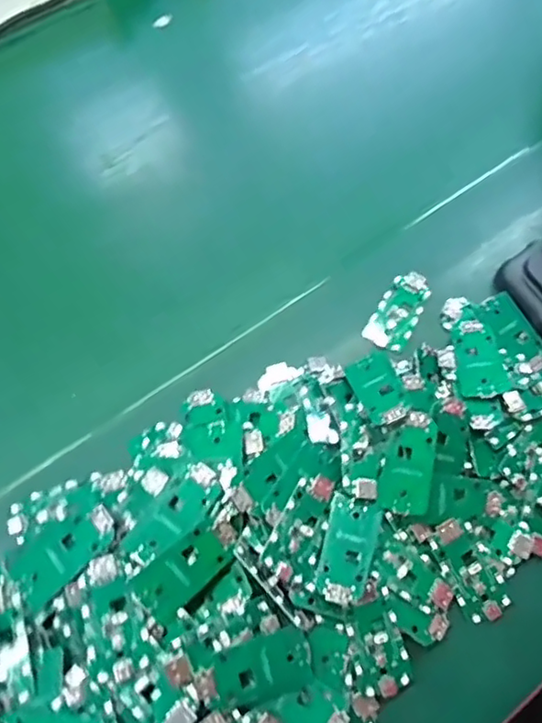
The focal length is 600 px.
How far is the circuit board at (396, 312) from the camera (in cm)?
44.1
